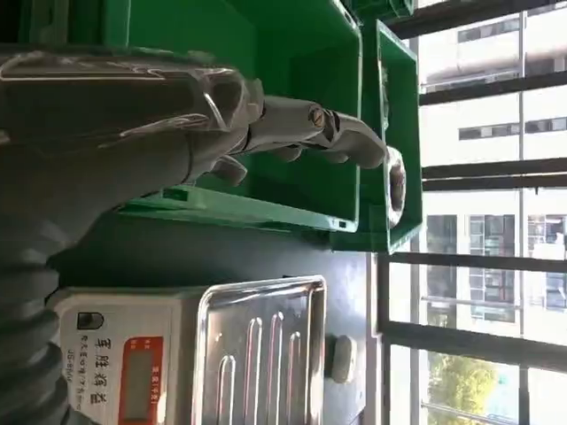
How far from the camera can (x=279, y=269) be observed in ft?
1.877

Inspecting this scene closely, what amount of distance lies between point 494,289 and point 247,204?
2812mm

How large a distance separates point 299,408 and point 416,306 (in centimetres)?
268.5

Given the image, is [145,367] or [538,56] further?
[538,56]

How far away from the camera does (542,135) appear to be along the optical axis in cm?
251.9

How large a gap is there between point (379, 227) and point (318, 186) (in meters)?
0.161

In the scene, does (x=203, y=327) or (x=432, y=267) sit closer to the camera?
(x=203, y=327)

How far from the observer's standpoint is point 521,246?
2.541 meters

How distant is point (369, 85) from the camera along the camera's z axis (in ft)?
2.005

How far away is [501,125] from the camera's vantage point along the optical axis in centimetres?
265.4

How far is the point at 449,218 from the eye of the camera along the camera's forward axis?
278.4cm

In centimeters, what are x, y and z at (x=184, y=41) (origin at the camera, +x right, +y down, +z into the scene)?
(-10.9, -19.0, 42.0)

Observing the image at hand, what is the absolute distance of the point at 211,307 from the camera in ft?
1.067

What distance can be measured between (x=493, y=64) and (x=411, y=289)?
176.3 cm

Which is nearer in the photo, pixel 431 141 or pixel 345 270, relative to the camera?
pixel 345 270

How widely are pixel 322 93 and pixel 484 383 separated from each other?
109.21 inches

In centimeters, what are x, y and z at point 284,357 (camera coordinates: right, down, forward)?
(0.2, 16.4, 42.7)

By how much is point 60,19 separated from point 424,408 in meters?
3.192

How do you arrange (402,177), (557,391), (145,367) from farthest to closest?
(557,391) → (402,177) → (145,367)

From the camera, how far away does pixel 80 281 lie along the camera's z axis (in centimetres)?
31.0

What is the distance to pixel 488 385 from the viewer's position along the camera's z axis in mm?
2556

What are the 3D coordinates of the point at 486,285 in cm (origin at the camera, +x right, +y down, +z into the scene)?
(143.6, 51.7, 265.2)

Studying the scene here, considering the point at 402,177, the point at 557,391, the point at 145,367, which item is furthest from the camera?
the point at 557,391
